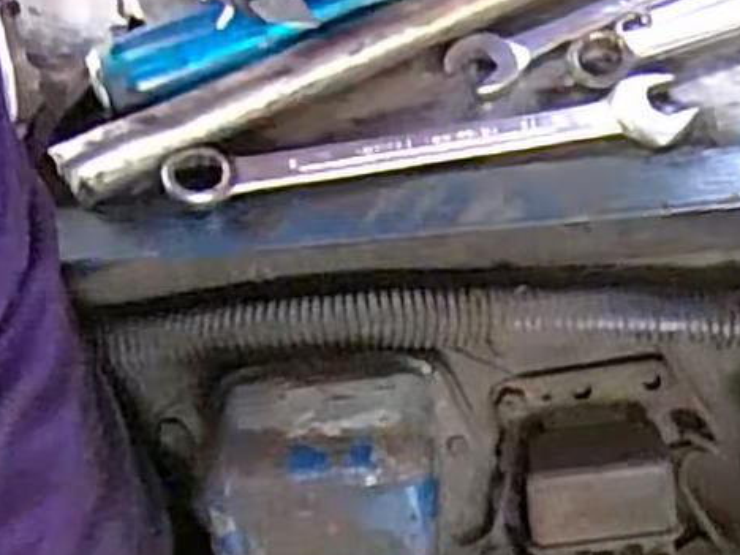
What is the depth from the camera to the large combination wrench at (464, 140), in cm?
35.1
